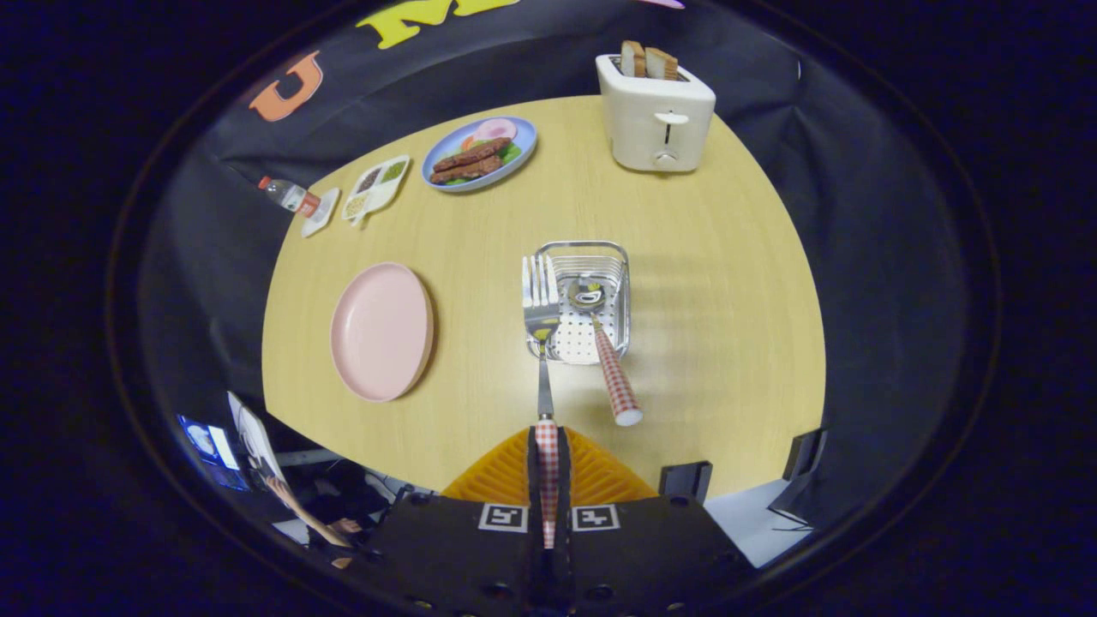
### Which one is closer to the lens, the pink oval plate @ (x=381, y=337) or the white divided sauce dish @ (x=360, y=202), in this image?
the pink oval plate

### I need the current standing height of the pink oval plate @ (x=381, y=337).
2.0 centimetres

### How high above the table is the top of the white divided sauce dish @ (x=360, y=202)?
2.5 centimetres

